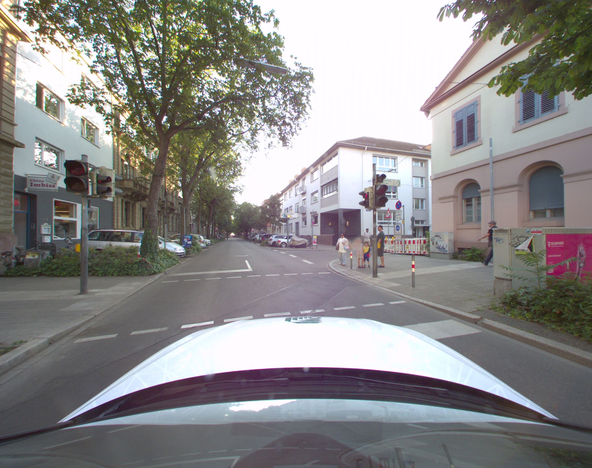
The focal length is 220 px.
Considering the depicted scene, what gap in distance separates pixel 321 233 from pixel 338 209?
15.7ft

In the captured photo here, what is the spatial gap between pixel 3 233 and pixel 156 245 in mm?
6125

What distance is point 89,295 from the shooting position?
5.54 metres

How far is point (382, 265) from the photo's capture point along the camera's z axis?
962cm

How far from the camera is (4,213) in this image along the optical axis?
29.4ft

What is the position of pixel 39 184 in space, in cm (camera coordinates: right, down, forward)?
(-1231, -224, 1044)

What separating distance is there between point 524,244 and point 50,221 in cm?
1898

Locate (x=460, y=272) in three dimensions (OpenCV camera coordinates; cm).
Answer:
(568, 138, 783)

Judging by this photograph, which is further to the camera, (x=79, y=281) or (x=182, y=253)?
(x=182, y=253)

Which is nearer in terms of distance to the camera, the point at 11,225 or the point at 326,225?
the point at 11,225

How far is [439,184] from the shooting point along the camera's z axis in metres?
12.3

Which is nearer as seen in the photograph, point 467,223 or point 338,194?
point 467,223

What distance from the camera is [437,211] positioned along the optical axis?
488 inches

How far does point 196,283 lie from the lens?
6.92m

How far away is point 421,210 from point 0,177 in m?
32.0

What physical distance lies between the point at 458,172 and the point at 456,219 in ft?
7.66

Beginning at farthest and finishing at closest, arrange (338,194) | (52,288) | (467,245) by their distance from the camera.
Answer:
1. (338,194)
2. (467,245)
3. (52,288)

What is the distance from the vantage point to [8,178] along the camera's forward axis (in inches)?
362

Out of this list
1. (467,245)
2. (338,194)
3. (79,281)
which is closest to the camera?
(79,281)

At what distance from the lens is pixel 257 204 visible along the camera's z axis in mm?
63276

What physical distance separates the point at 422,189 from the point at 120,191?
94.5ft

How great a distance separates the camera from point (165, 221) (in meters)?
11.0

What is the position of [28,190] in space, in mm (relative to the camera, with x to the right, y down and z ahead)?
(-12684, -1966, 10351)
